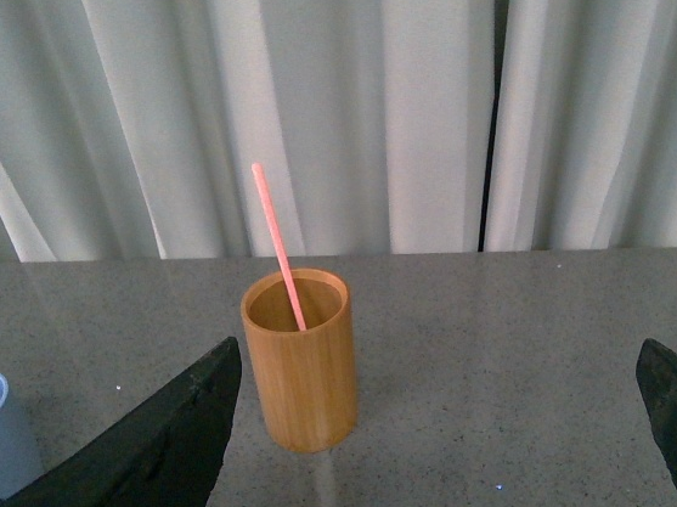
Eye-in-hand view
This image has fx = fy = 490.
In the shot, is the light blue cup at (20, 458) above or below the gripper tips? In the shot, the light blue cup at (20, 458) is below the gripper tips.
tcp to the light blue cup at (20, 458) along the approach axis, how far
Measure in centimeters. About 14.1 cm, forward only.
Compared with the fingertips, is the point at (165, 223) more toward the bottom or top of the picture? The point at (165, 223) is closer to the top edge than the fingertips.
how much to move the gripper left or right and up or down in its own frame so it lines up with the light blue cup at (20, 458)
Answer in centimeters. Move 27.1 cm left and 23.4 cm down.
